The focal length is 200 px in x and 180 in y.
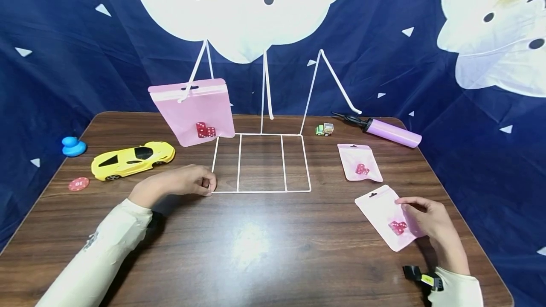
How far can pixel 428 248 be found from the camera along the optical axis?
458 millimetres

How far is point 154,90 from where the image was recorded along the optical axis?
0.902 ft

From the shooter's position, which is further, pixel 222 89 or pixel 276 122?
pixel 276 122

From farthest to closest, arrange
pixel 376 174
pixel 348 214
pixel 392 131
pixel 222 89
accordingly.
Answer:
pixel 392 131
pixel 376 174
pixel 348 214
pixel 222 89

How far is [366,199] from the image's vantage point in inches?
20.27

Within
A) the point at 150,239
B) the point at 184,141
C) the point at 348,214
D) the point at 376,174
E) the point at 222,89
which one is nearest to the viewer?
the point at 222,89

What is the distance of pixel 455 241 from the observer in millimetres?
380

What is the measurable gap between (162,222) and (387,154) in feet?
2.11

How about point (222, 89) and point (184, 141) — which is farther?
point (184, 141)

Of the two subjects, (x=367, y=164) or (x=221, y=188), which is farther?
(x=367, y=164)

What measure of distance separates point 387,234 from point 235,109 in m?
0.57

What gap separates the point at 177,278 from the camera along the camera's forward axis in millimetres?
381

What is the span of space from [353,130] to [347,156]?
0.14 meters

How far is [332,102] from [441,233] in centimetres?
46.9

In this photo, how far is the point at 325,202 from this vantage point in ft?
1.66

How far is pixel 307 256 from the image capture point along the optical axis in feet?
1.39

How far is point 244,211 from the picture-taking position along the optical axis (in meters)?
0.47

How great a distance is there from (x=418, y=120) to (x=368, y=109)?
16.2 centimetres

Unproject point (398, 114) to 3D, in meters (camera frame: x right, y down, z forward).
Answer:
(0.430, -0.156, 0.727)

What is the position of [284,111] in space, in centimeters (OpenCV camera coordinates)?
(1.5, -15.4, 67.2)

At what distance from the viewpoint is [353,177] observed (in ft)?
1.80

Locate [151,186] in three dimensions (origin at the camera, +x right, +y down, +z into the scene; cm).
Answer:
(-23.2, 6.7, 36.0)

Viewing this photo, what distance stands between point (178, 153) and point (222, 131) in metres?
0.25
